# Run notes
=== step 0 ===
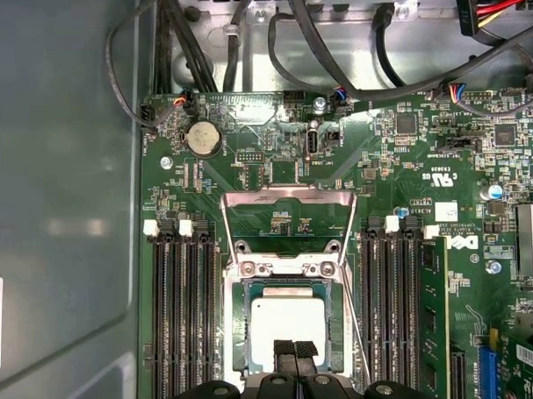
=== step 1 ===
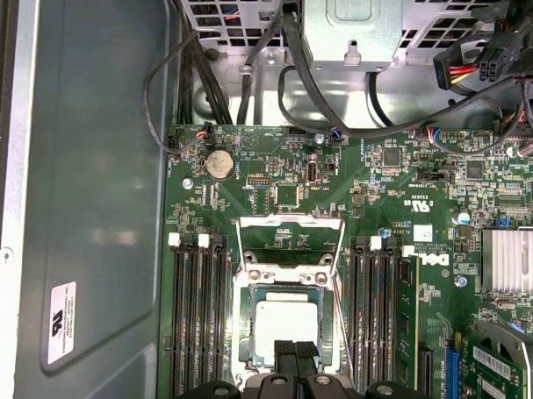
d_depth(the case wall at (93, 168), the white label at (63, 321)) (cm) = 2.2
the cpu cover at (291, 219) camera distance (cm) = 24.6
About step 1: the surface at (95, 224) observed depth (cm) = 16.7
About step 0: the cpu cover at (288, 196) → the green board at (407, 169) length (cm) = 7.4
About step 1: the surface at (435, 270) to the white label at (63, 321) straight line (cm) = 22.5
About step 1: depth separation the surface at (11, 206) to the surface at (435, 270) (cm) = 13.5
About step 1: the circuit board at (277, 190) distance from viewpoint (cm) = 25.1
